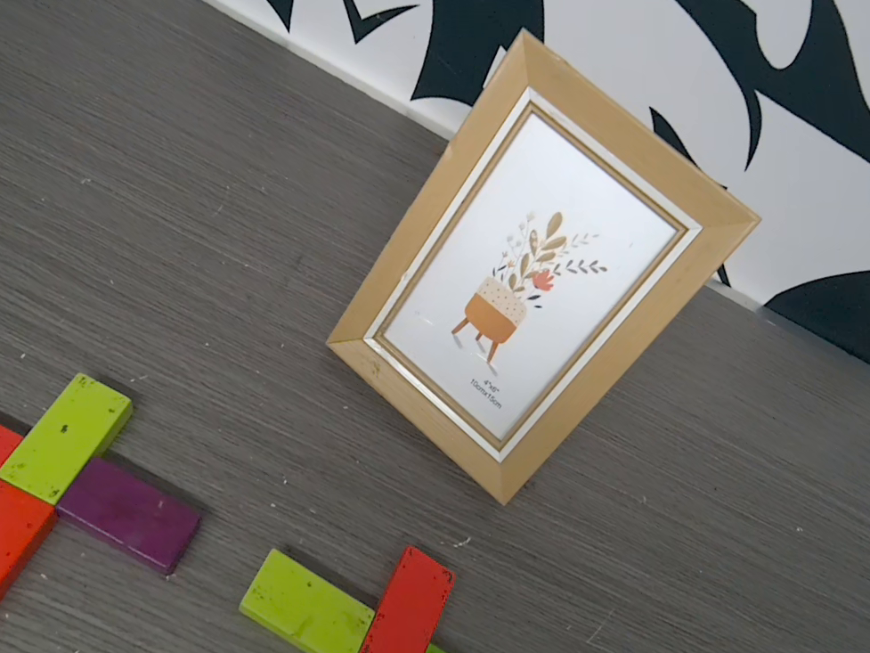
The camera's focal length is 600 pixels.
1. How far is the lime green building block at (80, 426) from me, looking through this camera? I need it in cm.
29.5
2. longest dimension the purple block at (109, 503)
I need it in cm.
6.0
